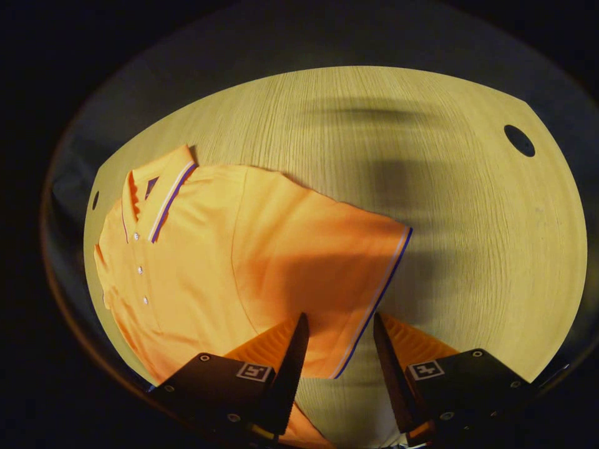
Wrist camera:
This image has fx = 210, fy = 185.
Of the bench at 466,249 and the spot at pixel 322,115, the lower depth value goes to the bench at 466,249.
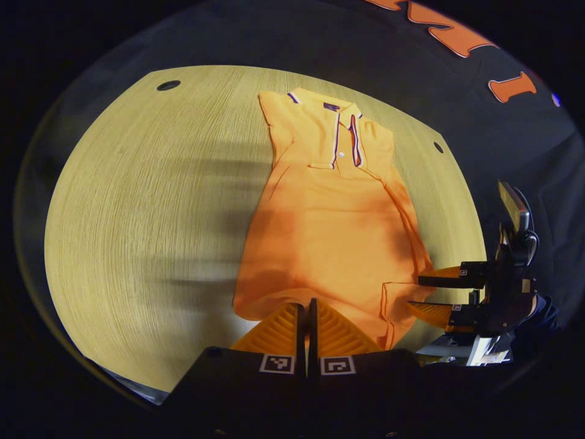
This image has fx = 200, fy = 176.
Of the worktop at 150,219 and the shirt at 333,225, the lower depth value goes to the worktop.
